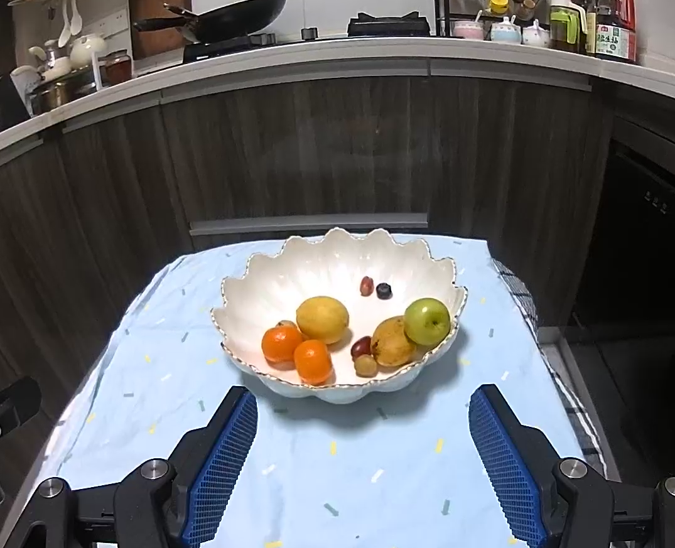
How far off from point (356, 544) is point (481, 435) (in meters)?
0.216

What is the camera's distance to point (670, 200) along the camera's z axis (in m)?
0.452

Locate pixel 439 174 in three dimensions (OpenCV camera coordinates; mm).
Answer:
(212, -210, 780)

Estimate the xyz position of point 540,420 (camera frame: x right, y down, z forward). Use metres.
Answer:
(0.191, 0.138, 0.311)

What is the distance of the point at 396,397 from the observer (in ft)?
1.212

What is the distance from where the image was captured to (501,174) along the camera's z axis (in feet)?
2.481

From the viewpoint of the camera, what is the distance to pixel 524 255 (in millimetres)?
855

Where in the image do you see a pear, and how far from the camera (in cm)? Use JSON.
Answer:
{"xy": [395, 341], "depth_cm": 38.0}

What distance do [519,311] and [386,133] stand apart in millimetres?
468

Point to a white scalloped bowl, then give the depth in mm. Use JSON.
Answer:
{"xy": [294, 271], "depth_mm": 523}

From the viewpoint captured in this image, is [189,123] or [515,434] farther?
[189,123]

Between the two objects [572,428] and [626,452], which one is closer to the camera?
[572,428]

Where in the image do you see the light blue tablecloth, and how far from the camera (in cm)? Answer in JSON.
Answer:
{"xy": [357, 516], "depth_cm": 26.5}

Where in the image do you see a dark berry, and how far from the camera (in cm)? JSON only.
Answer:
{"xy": [385, 290], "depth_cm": 49.7}

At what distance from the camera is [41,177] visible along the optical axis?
77.2 cm

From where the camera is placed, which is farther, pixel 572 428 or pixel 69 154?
pixel 69 154

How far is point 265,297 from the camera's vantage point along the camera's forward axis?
492 mm

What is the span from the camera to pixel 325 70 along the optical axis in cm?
68.8

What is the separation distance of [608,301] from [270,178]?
2.594 ft

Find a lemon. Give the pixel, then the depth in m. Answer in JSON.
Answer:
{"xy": [323, 319], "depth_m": 0.409}

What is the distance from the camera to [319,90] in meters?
0.713

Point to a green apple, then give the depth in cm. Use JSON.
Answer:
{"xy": [427, 321], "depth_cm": 36.4}

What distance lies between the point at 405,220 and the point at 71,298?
93.3 centimetres
